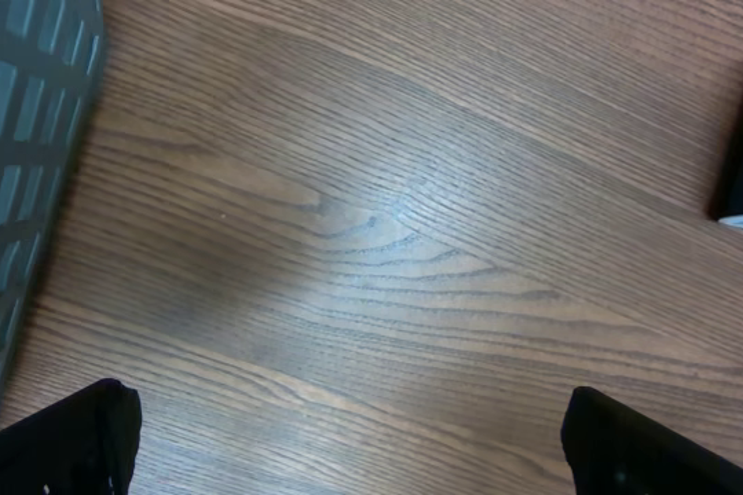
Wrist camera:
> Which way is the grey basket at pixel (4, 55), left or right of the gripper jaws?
Left
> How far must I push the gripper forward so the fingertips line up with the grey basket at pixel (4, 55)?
Around 3.5 in
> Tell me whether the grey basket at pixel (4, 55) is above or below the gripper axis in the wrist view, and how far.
Up by 2.6 in
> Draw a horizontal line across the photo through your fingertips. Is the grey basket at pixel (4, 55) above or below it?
Above
